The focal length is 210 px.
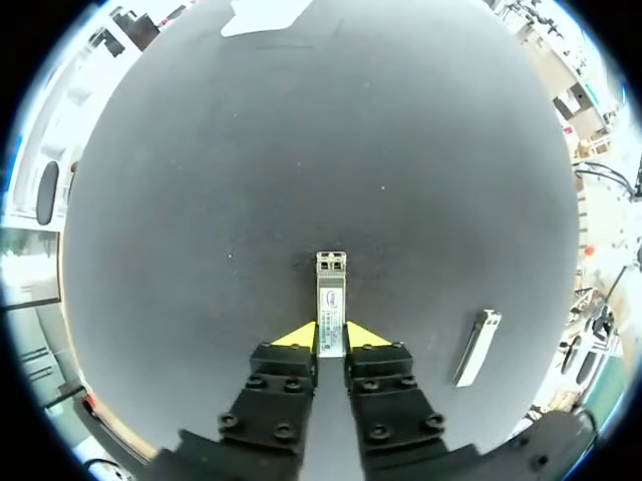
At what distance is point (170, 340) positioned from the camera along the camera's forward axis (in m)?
0.10

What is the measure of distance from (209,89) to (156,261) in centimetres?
13.7

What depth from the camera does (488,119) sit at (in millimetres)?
114

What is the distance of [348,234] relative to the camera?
109 millimetres

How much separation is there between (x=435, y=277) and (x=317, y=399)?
103mm

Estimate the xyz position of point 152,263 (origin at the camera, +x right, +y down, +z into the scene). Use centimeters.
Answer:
(-12.2, 1.2, 10.7)

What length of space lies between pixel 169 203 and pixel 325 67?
0.15 m

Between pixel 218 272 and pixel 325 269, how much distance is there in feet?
0.20

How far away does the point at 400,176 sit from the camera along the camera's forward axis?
0.364 feet

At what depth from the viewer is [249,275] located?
108 mm

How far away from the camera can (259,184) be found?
0.11 m

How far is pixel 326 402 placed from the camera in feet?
0.34

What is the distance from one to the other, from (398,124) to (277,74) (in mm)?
95

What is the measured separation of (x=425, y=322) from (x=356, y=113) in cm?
13.2

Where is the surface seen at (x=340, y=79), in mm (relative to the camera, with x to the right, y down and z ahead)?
(7, -115, 113)

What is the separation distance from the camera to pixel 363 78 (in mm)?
113

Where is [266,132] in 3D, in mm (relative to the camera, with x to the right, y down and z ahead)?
(-39, -68, 111)

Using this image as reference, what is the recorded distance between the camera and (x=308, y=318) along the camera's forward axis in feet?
0.35
